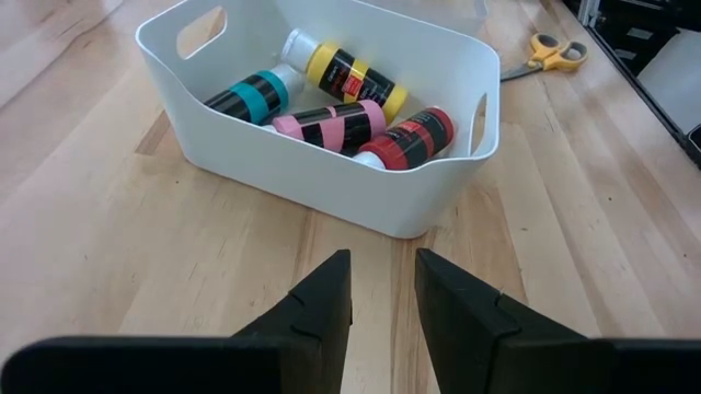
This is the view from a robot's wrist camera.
> to get to the red bottle, which way does the gripper go and how far on each axis
(in centimetres) Roughly is fine. Say it as you would aloud.
right: two centimetres, up: one centimetre, forward: twelve centimetres
